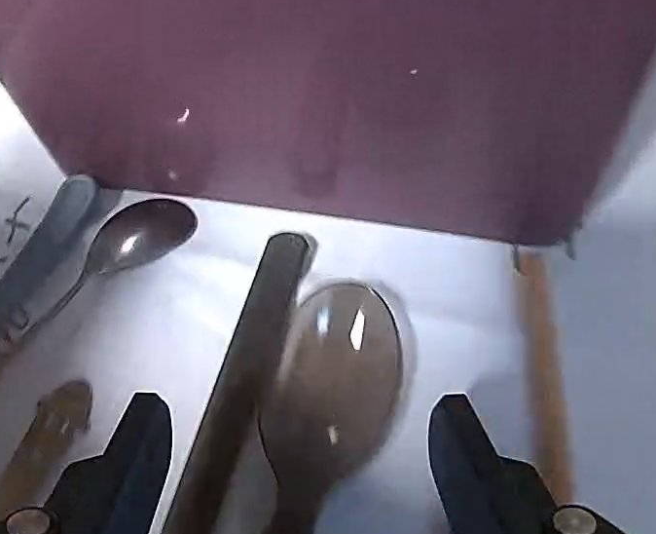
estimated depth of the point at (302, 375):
15.0 cm
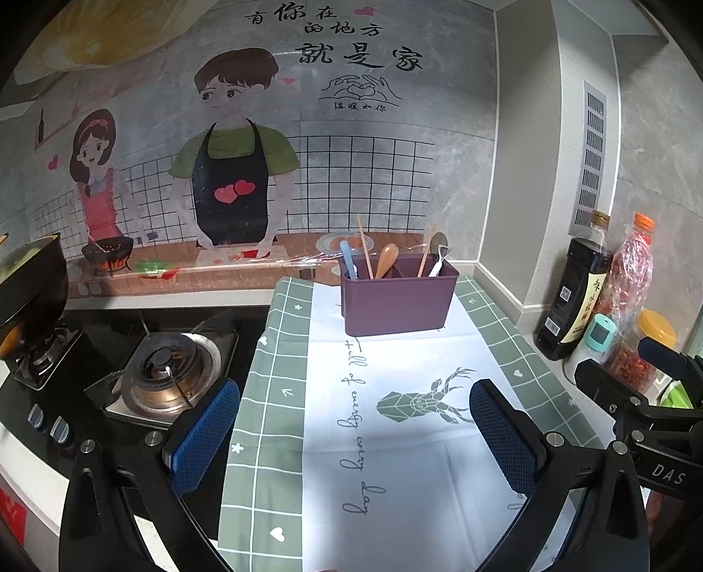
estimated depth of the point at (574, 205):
34.3 cm
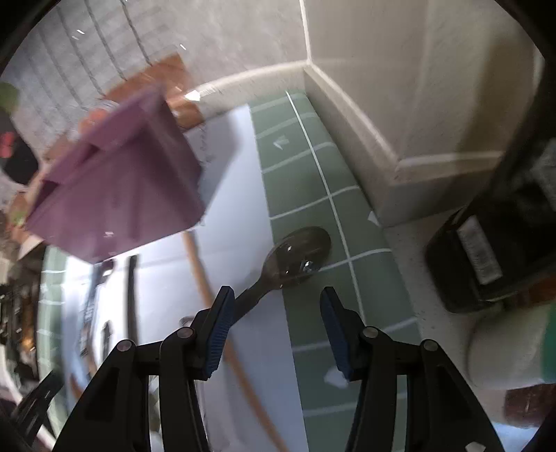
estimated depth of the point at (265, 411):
10.6 cm
